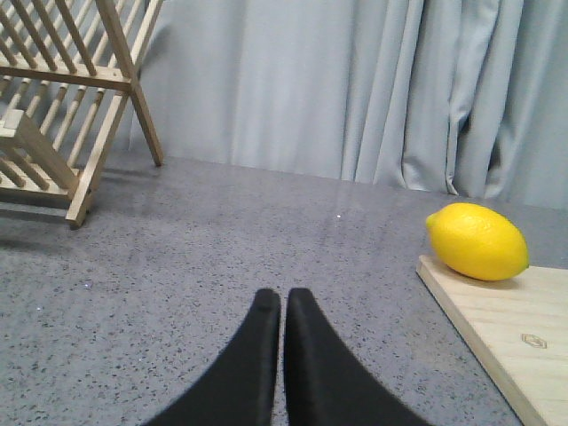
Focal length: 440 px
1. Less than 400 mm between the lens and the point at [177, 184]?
no
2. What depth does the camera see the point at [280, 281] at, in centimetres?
I'd estimate 38.8 cm.
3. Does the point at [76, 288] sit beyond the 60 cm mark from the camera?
no
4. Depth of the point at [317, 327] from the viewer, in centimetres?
I'd estimate 9.1 cm.
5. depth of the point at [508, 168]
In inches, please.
It's about 29.4 in away.
